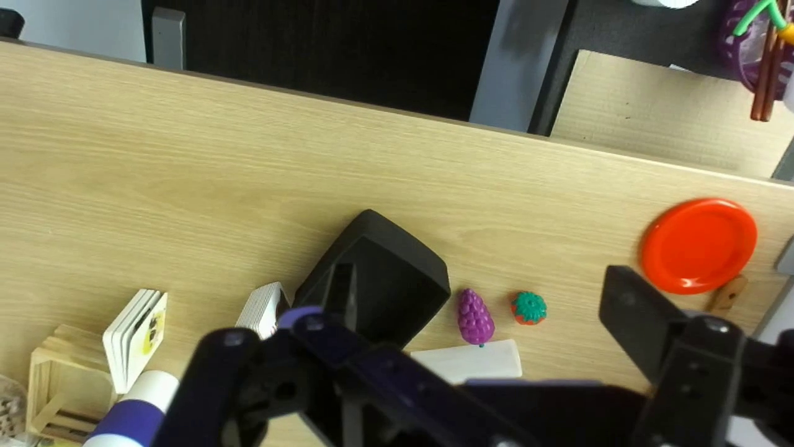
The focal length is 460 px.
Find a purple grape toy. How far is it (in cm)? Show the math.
Pixel: (476, 318)
Endpoints: (464, 289), (482, 344)
Size in pixels = √((482 − 464)² + (344 − 289)²) = 58 px
Physical size ≈ 7.6 cm
Distance from the camera = focal length × physical size ÷ size in pixels = 460 × 7.6 ÷ 58 = 60.3 cm
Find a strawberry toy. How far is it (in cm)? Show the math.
Pixel: (528, 308)
Endpoints: (510, 308), (547, 308)
Size in pixels = 547 − 510 = 37 px
Physical size ≈ 4.7 cm
Distance from the camera = focal length × physical size ÷ size in pixels = 460 × 4.7 ÷ 37 = 58.4 cm
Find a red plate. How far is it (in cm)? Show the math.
Pixel: (699, 246)
Endpoints: (637, 246), (755, 246)
Size in pixels = 755 − 637 = 118 px
Physical size ≈ 14.5 cm
Distance from the camera = focal length × physical size ÷ size in pixels = 460 × 14.5 ÷ 118 = 56.5 cm
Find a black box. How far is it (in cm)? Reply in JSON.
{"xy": [406, 239], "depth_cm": 55.8}
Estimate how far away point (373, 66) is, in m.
1.23
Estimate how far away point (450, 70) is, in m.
1.23
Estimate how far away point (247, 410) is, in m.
0.10
